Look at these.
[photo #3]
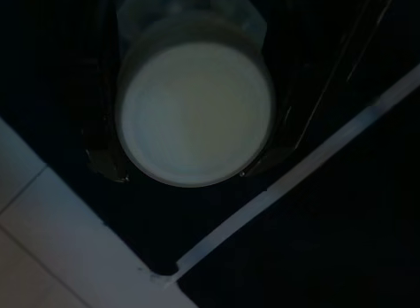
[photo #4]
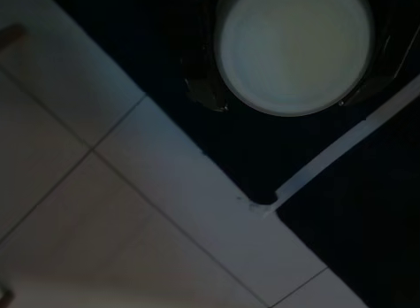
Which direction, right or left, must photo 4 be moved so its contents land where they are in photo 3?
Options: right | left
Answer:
left
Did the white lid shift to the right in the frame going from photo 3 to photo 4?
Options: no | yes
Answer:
yes
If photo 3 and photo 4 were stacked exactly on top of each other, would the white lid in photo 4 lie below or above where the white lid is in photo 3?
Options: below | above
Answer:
above
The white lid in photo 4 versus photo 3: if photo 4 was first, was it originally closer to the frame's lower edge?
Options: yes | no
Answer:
no
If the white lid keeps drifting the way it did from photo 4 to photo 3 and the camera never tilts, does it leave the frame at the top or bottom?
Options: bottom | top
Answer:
bottom
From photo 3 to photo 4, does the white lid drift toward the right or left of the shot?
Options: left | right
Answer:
right
